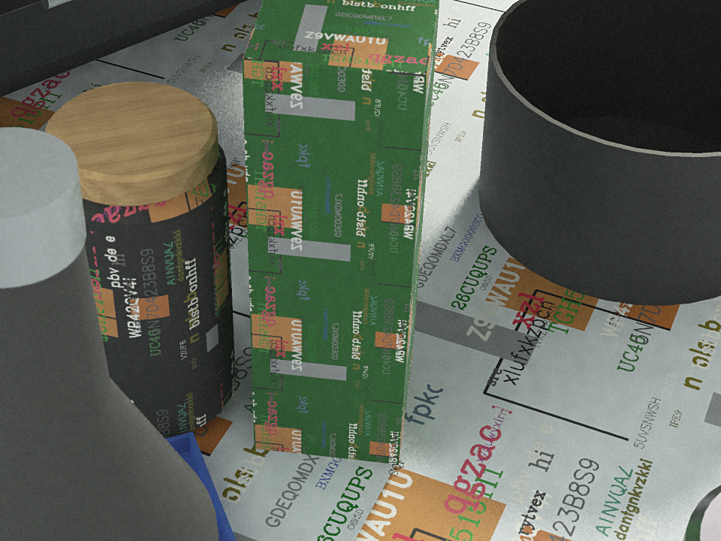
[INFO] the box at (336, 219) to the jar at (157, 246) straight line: 7 centimeters
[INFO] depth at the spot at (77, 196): 27 centimeters
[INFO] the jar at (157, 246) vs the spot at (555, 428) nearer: The jar at (157, 246)
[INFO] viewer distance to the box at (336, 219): 52 centimeters
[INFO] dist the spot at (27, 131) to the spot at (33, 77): 57 centimeters
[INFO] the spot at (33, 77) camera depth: 82 centimeters
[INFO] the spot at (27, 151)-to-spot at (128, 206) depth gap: 25 centimeters
